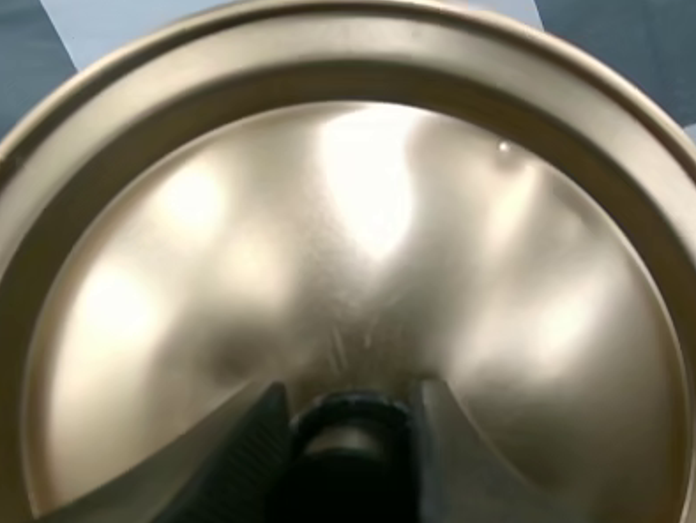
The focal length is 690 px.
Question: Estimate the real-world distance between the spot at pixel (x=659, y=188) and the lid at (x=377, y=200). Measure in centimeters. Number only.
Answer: 6.1

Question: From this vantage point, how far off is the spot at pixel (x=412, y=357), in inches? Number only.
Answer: 5.9

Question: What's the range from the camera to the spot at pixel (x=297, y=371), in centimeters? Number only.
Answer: 15.1

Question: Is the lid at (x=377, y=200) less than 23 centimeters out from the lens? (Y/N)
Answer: Y

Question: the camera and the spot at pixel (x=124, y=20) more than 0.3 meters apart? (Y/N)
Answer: Y

